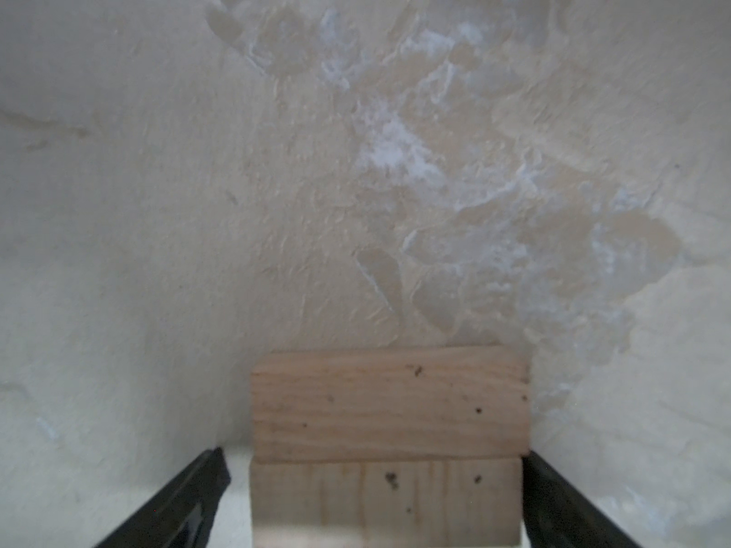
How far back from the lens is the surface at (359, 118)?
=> Approximately 9.1 cm.
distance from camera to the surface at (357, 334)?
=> About 9.7 cm from the camera.
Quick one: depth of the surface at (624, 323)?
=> 9.5 cm from the camera.
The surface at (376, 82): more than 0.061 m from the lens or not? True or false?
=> True
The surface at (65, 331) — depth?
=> About 9.9 cm from the camera.
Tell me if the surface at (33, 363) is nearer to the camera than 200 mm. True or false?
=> True
